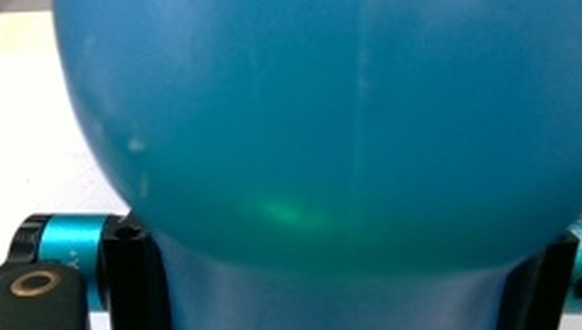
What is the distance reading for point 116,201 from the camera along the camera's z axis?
0.915ft

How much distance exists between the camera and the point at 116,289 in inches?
3.25

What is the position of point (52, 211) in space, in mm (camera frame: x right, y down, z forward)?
(-128, 25, 278)

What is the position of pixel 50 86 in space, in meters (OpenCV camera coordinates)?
(-0.170, -0.055, 0.364)

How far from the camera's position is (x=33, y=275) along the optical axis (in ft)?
0.235

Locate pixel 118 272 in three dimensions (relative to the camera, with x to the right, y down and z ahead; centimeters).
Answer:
(-2.7, 1.7, 8.2)

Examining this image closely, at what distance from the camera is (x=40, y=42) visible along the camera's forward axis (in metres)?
0.445

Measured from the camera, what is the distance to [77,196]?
11.12 inches

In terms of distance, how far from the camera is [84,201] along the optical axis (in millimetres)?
279

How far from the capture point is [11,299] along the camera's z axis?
65 mm

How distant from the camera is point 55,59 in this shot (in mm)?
391

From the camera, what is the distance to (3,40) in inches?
17.65
